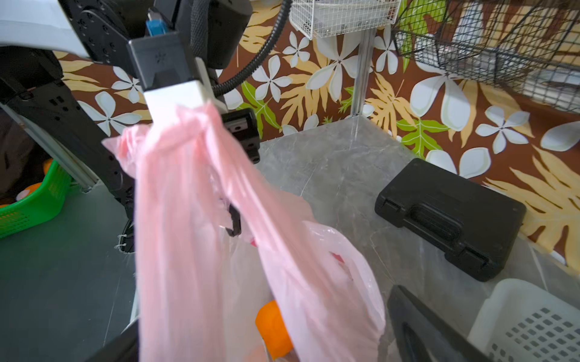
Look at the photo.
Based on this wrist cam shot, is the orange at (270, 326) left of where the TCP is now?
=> yes
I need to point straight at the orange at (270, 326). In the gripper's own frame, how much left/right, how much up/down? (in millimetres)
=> left by 30mm and down by 243mm
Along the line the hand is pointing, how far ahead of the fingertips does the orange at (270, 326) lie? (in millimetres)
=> 126mm
